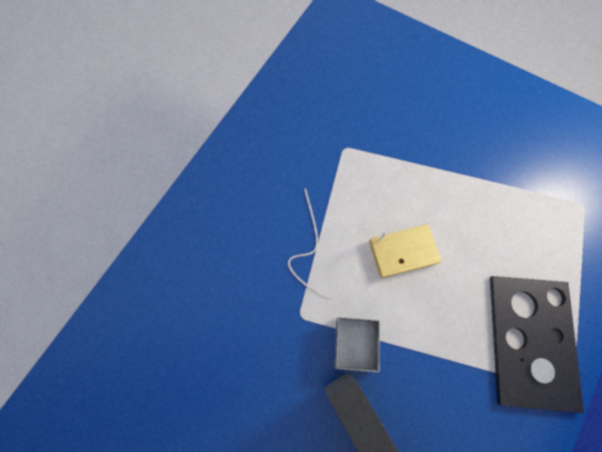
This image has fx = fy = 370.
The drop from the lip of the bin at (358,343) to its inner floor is 4.3 centimetres.
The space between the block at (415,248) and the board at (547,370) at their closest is 9.4 centimetres.
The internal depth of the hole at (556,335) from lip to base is 0.6 centimetres.
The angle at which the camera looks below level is 74 deg.
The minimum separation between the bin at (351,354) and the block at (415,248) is 7.6 centimetres.
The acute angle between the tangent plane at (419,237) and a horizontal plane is 0 deg.
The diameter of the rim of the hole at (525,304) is 4.6 centimetres.
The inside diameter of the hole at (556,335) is 2.5 centimetres.
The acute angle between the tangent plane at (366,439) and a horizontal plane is 0 deg.
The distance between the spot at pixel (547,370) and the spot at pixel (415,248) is 28.9 centimetres.
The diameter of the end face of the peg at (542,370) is 3.8 centimetres.
